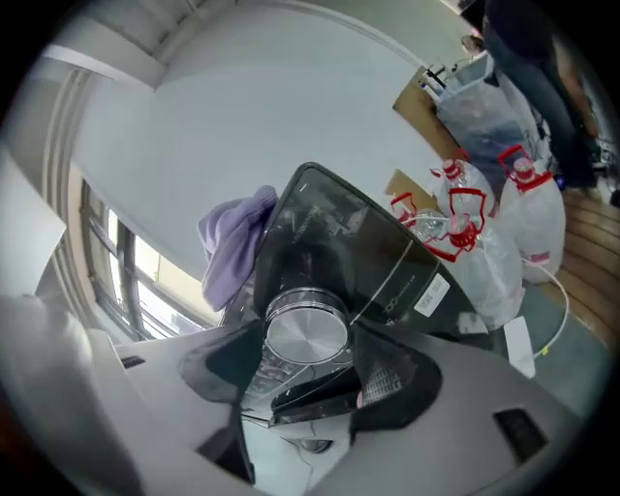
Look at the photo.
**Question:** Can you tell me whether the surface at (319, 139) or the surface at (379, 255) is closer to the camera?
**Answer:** the surface at (379, 255)

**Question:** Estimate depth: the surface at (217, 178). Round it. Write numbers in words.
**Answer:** seventy-one centimetres

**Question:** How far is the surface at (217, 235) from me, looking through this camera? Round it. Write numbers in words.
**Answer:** nine centimetres

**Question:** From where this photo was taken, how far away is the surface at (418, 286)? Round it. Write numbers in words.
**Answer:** eleven centimetres

